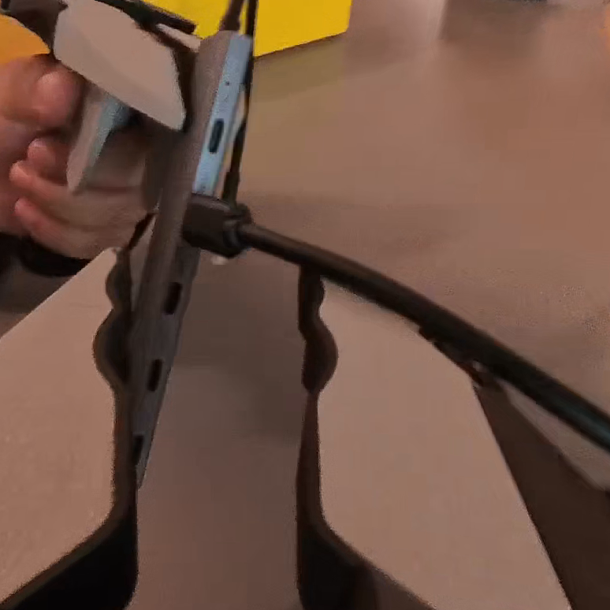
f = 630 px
Need to know the nearer one: pixel (361, 423) or pixel (217, 294). Use a full sentence.

Depth-wise, of pixel (361, 423) and pixel (217, 294), the nearer is pixel (361, 423).

Need depth of pixel (539, 550) from the camera. Use a full sentence.

The depth of pixel (539, 550) is 7.4 centimeters.

Is pixel (182, 164) nearer to the camera than pixel (459, 500), or the other way round? Use a full sentence.

Pixel (459, 500) and pixel (182, 164) differ in depth, and the closer of them is pixel (459, 500).

